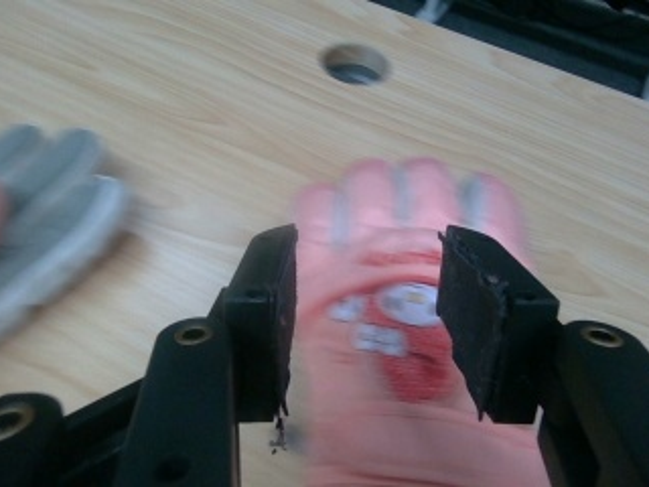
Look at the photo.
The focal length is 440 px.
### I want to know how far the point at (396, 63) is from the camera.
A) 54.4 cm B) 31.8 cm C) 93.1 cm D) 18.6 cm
B

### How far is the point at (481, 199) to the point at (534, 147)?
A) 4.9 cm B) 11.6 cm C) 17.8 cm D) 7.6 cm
B

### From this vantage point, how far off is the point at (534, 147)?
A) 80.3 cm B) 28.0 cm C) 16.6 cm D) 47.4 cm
B

